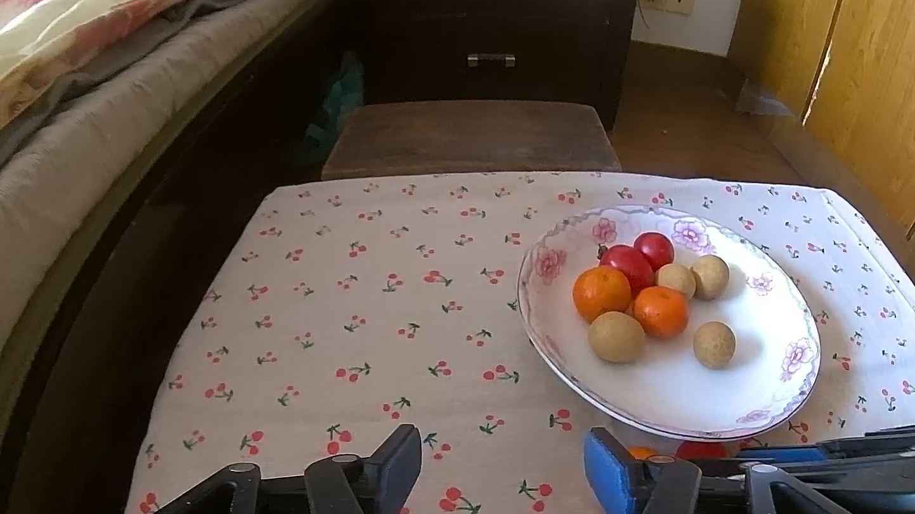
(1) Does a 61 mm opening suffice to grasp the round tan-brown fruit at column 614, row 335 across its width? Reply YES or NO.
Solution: YES.
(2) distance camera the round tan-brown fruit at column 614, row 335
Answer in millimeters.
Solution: 250
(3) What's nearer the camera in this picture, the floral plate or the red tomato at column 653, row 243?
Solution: floral plate
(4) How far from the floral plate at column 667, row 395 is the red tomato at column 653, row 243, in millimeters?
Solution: 105
